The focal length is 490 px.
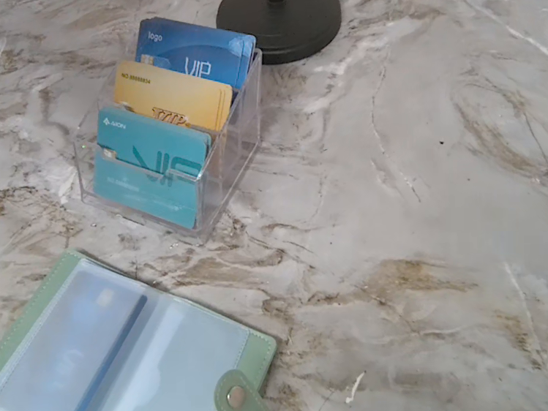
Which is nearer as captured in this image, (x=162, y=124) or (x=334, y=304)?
(x=334, y=304)

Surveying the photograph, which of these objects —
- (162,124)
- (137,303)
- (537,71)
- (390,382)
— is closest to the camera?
(390,382)

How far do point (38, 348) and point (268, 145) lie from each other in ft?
0.669

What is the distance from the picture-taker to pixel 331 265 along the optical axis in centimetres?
31.1

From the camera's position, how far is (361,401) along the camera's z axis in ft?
0.859

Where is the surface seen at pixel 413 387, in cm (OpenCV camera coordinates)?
(7.4, 9.1, 26.4)

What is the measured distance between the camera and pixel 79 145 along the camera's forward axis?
1.282 feet

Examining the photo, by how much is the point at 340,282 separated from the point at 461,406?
9.0cm

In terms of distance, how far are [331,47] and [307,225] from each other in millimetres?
176

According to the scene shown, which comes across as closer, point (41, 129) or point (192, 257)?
point (192, 257)

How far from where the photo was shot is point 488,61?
15.98 inches

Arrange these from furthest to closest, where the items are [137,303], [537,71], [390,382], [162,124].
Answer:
[537,71] > [162,124] > [137,303] > [390,382]

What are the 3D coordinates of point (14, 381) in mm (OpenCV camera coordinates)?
(-147, 94, 269)

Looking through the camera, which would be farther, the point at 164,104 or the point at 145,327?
the point at 164,104

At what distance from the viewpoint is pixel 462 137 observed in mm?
362

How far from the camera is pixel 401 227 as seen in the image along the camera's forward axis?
32.3cm

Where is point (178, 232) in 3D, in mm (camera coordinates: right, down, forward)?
(-66, 18, 334)

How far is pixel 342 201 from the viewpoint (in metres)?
0.339

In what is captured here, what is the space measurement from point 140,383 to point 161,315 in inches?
1.51

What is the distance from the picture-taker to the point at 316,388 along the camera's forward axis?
267 millimetres

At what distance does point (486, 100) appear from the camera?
1.253 ft

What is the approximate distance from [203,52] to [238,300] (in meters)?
0.162

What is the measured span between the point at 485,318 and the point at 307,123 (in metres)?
0.182
